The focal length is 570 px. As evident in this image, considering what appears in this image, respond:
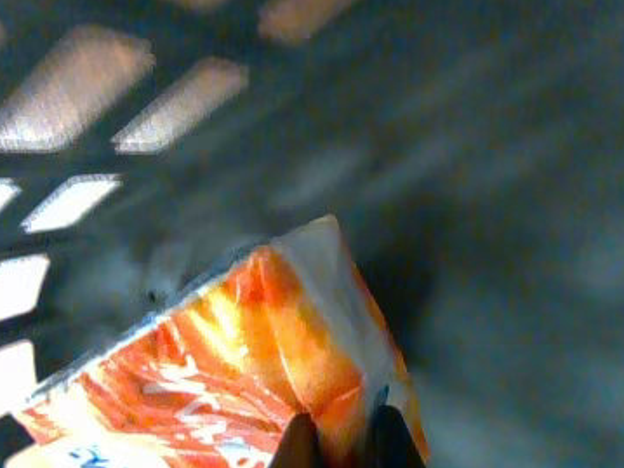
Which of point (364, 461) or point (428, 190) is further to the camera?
point (428, 190)

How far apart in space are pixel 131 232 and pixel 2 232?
0.027 meters

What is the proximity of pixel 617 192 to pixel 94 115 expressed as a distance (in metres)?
0.088

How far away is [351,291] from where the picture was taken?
91mm

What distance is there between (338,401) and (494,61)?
0.213ft

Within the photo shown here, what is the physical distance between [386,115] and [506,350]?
0.052 m

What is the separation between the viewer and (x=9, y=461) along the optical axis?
0.138m

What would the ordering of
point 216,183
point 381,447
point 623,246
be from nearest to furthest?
point 381,447 → point 623,246 → point 216,183

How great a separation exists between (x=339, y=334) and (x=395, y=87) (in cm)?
5.1

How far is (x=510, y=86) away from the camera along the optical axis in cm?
10.0

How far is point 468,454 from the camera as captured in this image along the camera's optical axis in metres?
0.117

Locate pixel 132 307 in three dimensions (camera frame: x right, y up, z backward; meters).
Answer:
(-0.044, -0.018, -0.143)

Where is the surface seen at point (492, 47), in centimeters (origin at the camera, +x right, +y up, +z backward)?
(3.2, 3.3, -9.9)

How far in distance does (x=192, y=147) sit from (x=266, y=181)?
0.055ft

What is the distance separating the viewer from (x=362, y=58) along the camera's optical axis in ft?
0.347

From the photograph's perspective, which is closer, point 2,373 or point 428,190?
point 428,190

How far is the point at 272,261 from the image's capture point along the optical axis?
0.081m

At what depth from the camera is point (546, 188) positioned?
10.0 centimetres

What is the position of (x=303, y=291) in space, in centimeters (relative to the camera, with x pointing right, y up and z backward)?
(-0.1, -0.8, -8.1)

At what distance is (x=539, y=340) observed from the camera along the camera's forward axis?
10.6 cm

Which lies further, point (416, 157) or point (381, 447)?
point (416, 157)

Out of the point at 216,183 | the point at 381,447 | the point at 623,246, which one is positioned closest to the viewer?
the point at 381,447

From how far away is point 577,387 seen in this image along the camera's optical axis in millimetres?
105
